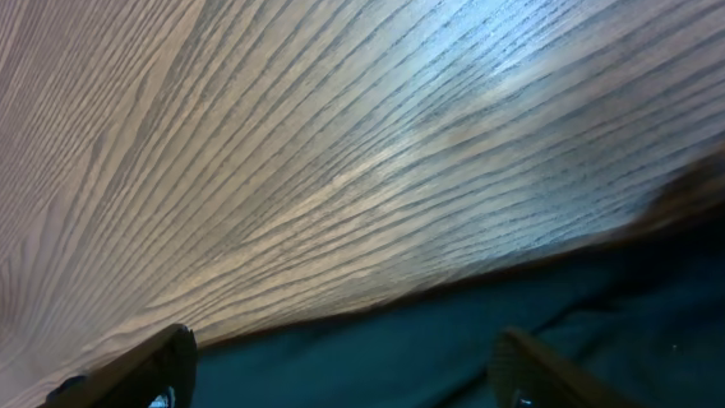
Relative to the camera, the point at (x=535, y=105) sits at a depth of 6.8 in.
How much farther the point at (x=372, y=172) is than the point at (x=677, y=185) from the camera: 1.9 in.
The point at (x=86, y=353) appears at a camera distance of 16.1 in.
